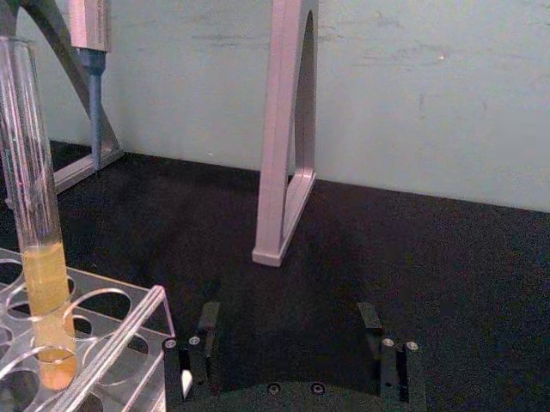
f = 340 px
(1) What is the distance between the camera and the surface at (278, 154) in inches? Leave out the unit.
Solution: 10.5
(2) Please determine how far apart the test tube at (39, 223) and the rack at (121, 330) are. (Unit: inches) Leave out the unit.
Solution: 2.7
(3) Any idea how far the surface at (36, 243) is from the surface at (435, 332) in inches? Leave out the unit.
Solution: 10.0
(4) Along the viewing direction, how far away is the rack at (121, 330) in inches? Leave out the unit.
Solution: 5.9
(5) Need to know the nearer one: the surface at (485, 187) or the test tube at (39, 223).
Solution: test tube at (39, 223)
